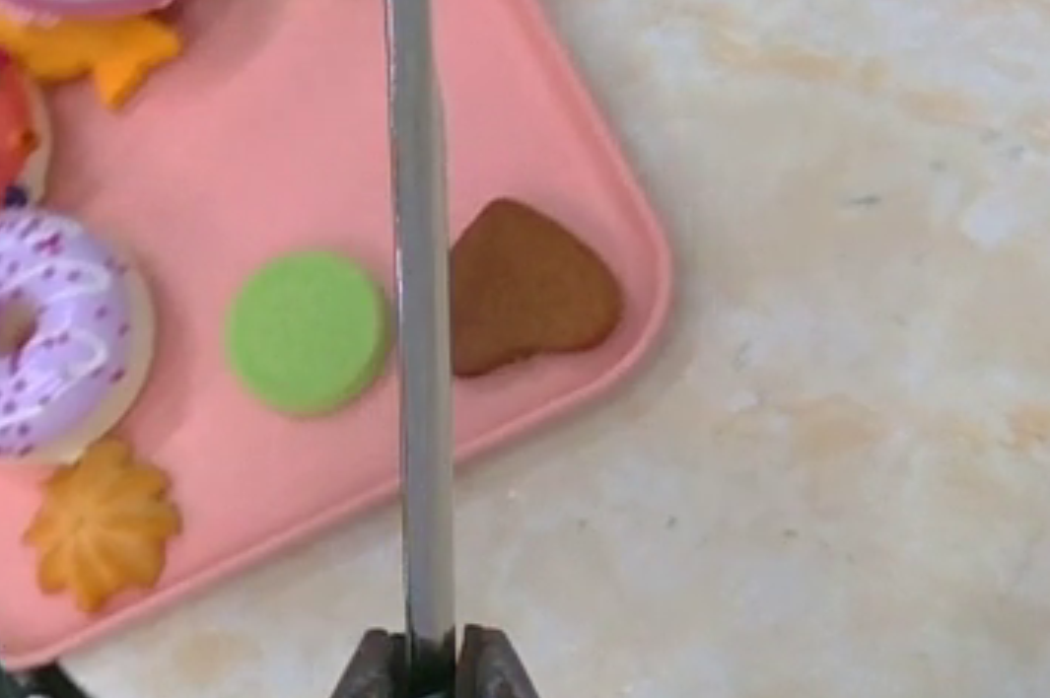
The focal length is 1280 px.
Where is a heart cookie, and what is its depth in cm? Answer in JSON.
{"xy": [536, 285], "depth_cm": 32.6}
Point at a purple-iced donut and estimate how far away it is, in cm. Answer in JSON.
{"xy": [22, 338], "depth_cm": 34.3}
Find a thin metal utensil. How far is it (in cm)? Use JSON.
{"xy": [430, 655], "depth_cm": 13.1}
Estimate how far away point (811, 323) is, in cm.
32.4
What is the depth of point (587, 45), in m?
0.354
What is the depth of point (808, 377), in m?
0.321
